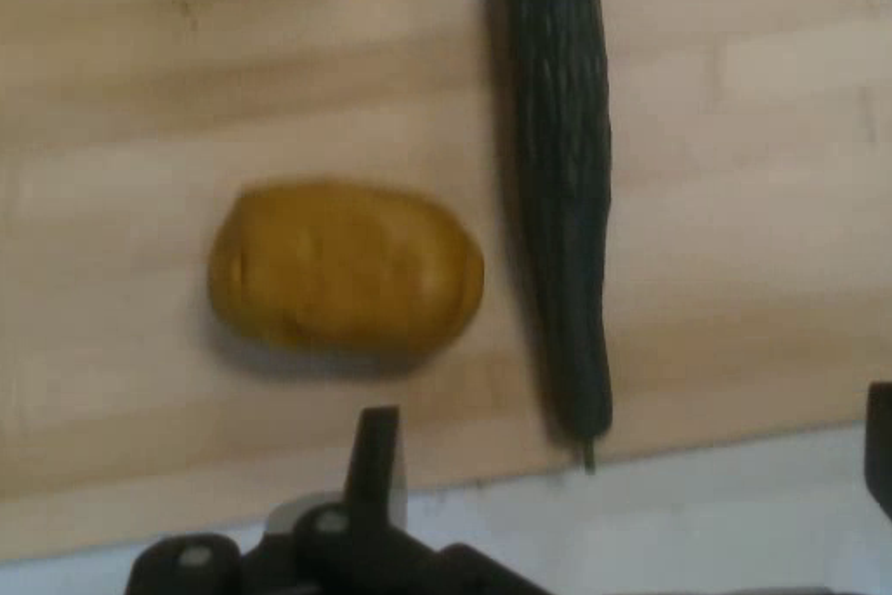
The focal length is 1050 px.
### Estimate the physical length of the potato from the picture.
Best guess, 9.2 centimeters.

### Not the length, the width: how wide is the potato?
About 5.8 centimeters.

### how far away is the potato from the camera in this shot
The camera is 34.1 centimeters from the potato.

